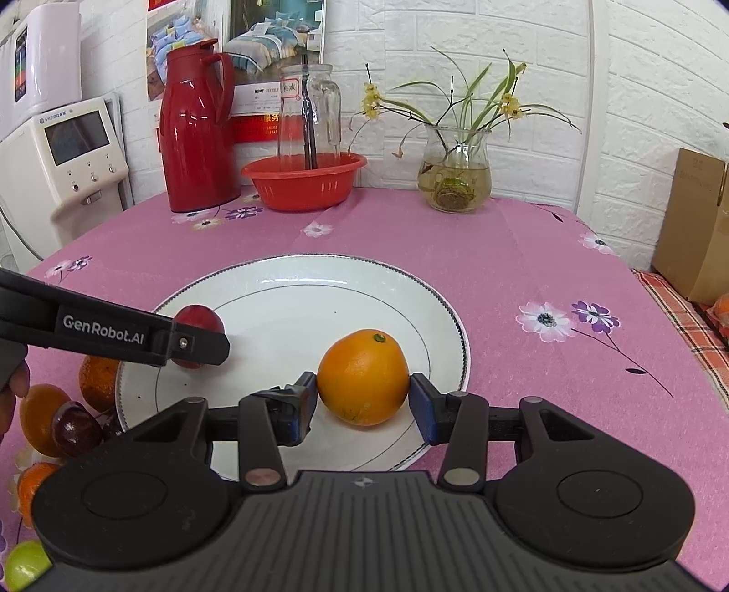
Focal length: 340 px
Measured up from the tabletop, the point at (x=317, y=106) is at 14.4 cm.
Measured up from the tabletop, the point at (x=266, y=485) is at 9.1 cm.
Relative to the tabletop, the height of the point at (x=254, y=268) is 2.9 cm.
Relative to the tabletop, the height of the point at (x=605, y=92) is 21.9 cm.
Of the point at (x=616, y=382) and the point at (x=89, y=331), the point at (x=89, y=331) is higher.
